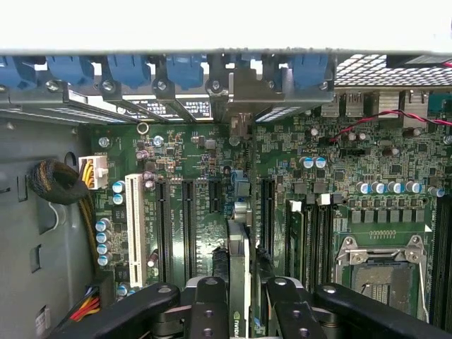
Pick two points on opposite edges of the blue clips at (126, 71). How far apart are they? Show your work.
Actual span ≈ 1.3 cm
Edges: (110, 71), (150, 71)
Span in pixels = 150 − 110 = 40 px
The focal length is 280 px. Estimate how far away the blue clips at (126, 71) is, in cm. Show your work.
Depth = focal length × actual span ÷ span in pixels = 280 × 1.3 ÷ 40 = 9.1 cm
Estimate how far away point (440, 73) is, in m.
0.15
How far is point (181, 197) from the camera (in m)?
0.22
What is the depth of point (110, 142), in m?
0.21
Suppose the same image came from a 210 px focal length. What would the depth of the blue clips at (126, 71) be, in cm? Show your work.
Depth = focal length × actual span ÷ span in pixels = 210 × 1.3 ÷ 40 = 6.8 cm
